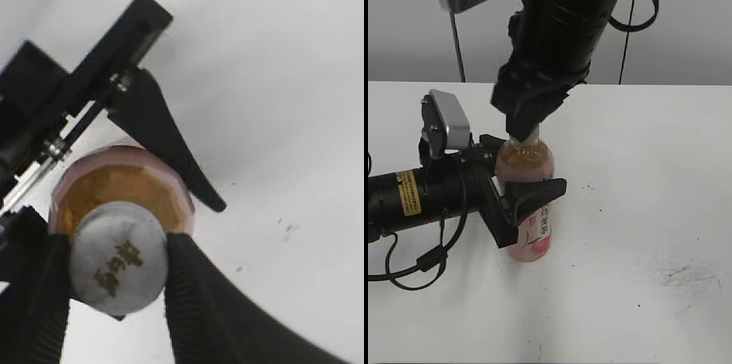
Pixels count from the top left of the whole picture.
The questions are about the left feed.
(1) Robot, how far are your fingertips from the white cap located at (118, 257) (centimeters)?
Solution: 1.7 centimeters, roughly.
